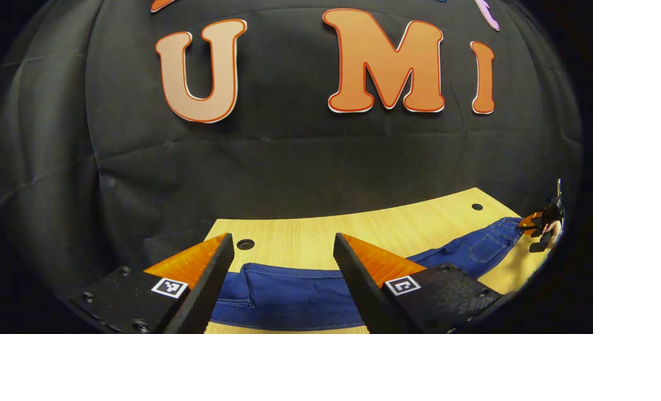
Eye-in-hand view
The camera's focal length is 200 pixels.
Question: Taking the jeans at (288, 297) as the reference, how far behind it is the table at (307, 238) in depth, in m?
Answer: around 0.226 meters

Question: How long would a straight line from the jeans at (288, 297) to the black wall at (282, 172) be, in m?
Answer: around 0.398 meters

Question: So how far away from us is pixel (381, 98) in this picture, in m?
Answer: around 0.456 meters

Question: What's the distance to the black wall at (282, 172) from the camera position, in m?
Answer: around 0.594 meters

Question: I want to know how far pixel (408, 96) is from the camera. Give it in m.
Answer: around 0.445 meters

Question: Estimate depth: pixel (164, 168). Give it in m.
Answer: around 0.557 meters

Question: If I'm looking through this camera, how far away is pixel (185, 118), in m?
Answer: around 0.510 meters

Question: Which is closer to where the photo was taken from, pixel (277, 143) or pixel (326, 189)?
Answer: pixel (277, 143)

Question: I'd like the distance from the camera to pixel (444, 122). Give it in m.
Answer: around 0.493 meters

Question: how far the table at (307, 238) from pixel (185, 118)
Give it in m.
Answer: around 0.562 meters

